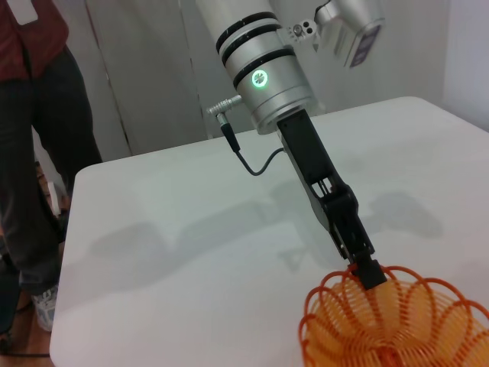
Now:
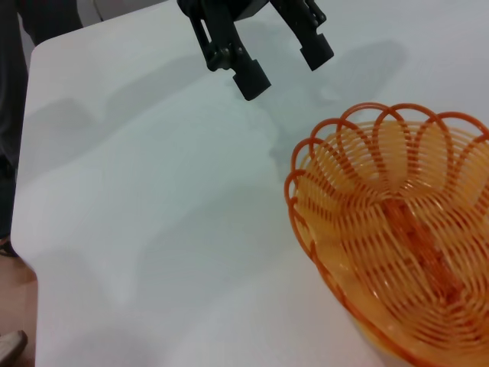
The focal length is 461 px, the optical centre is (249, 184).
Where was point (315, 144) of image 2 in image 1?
[323, 292]
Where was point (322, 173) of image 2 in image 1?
[328, 318]
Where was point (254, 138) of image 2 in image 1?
[269, 273]
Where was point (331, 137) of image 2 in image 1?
[337, 286]
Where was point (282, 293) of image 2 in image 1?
out of view
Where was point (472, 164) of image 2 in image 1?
[451, 323]
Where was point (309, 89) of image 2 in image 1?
[317, 234]
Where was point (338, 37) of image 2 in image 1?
hidden
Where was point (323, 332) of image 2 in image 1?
out of view
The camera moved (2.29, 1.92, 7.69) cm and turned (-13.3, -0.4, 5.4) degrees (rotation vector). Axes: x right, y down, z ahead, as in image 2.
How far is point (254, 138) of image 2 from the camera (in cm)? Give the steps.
In image 1: (269, 273)
Lens distortion: small
With the camera's turn undone = (269, 273) rotated by (13.3, 0.4, -5.4) degrees = (275, 163)
Shift in y = 163 - 138 = 25 px
Pixels from centre = 163 - 184 = -21 px
Depth = (focal length · move down - pixels from centre · move ahead) / shift = (461 · 1.92 - (-21) · 7.69) / 25 = (885.12 - (-161.49)) / 25 = 1046.61 / 25 = 41.9 cm
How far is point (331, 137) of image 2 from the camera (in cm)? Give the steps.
In image 1: (337, 286)
Lens distortion: small
With the camera's turn undone = (337, 286) rotated by (13.3, 0.4, -5.4) degrees = (342, 169)
Shift in y = 169 - 137 = 32 px
Pixels from centre = 169 - 184 = -15 px
Depth = (focal length · move down - pixels from centre · move ahead) / shift = (461 · 1.92 - (-15) · 7.69) / 32 = (885.12 - (-115.35)) / 32 = 1000.47 / 32 = 31.3 cm
